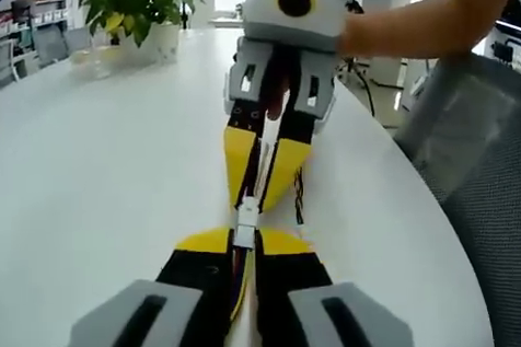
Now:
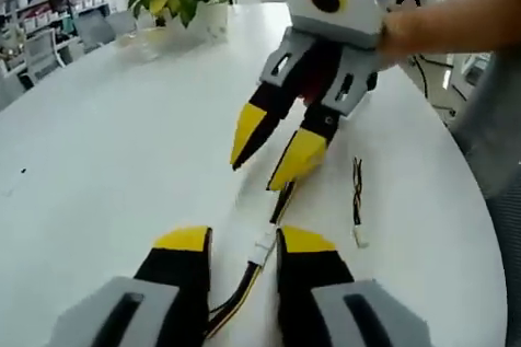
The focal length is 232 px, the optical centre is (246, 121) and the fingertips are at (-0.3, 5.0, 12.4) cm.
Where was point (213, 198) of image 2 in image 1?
[179, 213]
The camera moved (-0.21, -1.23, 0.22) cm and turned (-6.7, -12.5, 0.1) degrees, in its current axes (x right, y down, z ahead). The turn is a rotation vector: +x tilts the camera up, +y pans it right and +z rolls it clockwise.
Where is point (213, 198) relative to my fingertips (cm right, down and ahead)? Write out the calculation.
Same point in image 1: (179, 213)
Lens distortion: too large to triangulate
Depth ≈ 19.3 cm
Right of the camera ≈ -2.8 cm
Down from the camera ≈ 6.7 cm
Offset = (right, down, depth) - fingertips = (-2.8, 6.7, 19.3) - (-0.3, 5.0, 12.4) = (-2.5, 1.7, 6.9) cm
Between the fingers? no
